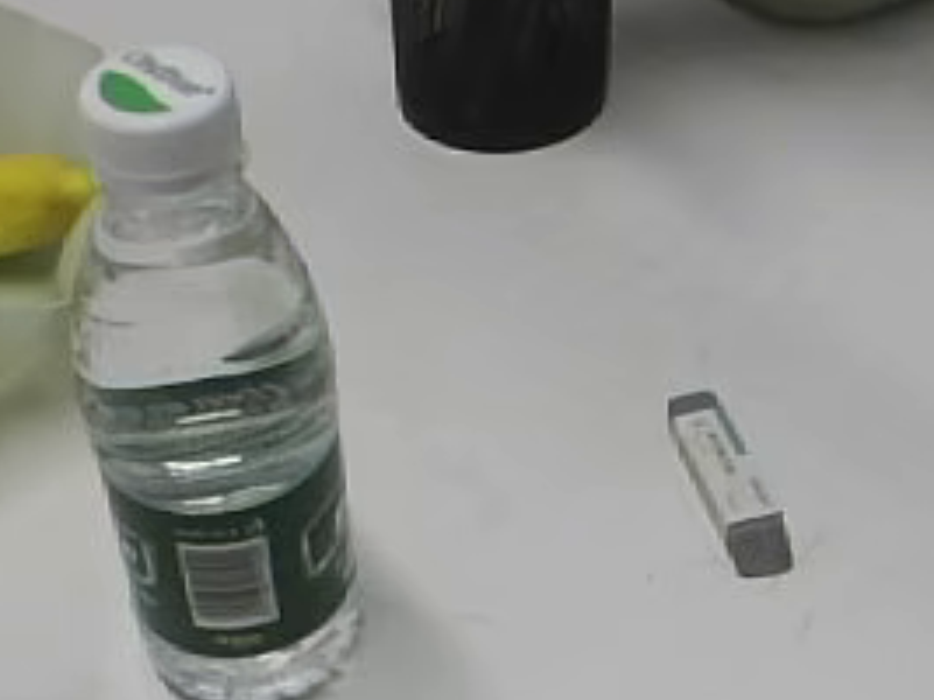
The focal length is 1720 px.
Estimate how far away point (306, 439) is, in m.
0.391
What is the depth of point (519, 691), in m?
0.447
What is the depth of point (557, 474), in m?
0.500
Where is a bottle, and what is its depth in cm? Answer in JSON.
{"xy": [204, 355], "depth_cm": 36.5}
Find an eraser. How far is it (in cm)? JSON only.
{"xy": [711, 446], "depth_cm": 49.0}
